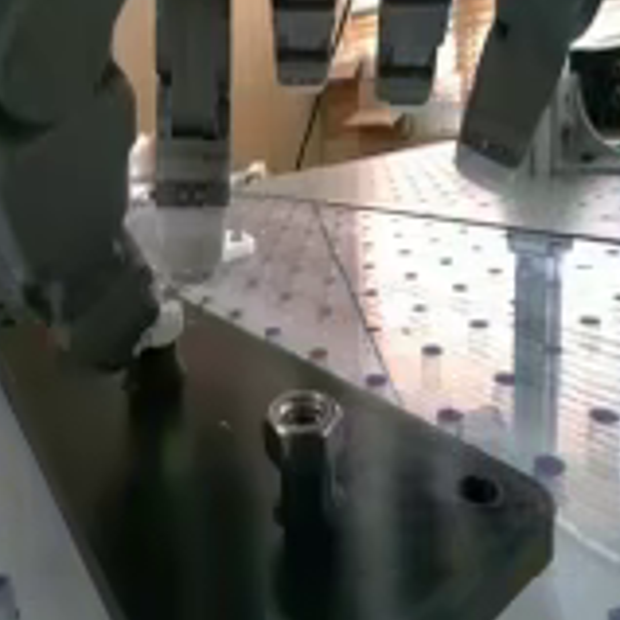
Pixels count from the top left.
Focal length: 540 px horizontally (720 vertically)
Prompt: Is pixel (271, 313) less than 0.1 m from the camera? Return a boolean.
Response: false

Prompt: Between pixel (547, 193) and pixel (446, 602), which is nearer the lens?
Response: pixel (446, 602)

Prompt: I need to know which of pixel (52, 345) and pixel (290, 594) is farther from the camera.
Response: pixel (52, 345)

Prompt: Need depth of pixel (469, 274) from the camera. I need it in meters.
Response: 0.230 m

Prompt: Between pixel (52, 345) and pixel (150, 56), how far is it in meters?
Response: 2.642 m

